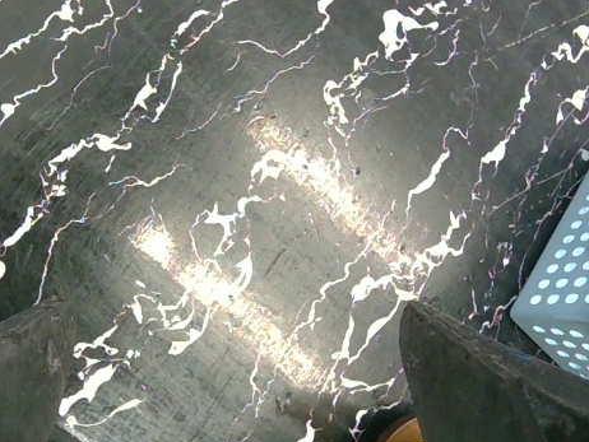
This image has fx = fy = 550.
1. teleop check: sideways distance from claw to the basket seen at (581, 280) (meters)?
0.235 meters to the right.
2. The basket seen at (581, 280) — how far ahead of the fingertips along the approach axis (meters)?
0.141 meters.
